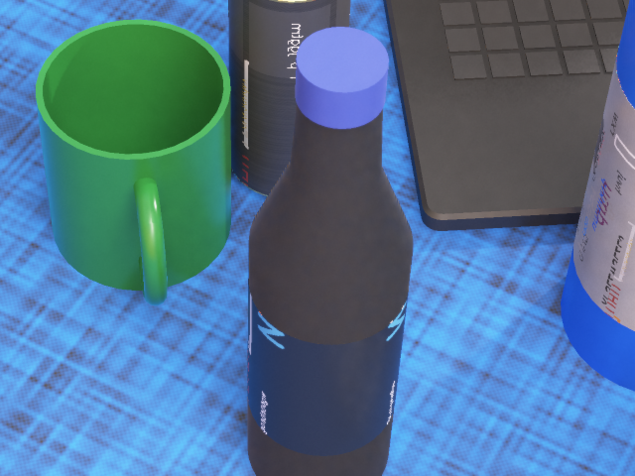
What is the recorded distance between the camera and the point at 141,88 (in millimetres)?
822

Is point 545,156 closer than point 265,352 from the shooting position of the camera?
No

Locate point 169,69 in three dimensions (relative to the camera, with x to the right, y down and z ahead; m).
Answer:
(-0.067, -0.076, 0.809)

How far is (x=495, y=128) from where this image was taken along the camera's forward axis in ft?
2.831

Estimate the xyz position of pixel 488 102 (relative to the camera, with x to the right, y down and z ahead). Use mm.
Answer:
(83, -66, 873)

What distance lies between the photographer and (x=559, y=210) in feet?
2.731

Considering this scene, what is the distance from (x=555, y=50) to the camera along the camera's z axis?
89.8cm

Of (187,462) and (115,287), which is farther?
(115,287)

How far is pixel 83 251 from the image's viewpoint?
798mm

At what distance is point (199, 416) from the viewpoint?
76.7cm

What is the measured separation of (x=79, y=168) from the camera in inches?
29.61

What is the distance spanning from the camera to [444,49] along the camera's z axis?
89.6 centimetres

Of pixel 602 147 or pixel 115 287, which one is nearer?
pixel 602 147

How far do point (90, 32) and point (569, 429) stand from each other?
0.270 m

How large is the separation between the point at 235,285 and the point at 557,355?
14.8 centimetres

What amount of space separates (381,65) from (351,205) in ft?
0.187

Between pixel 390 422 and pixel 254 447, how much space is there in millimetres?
57
